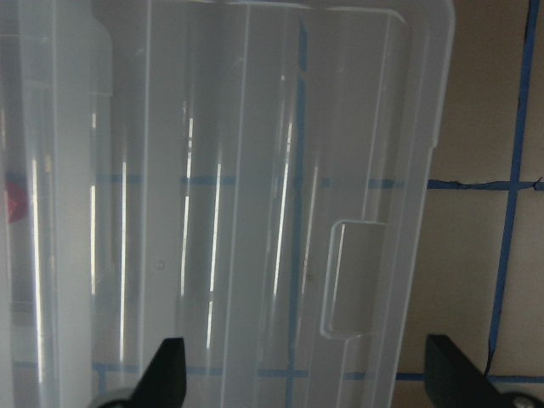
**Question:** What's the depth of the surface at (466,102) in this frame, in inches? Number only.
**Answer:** 16.6

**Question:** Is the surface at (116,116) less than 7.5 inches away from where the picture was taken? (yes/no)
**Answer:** No

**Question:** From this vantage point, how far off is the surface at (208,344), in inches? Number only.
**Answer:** 19.1

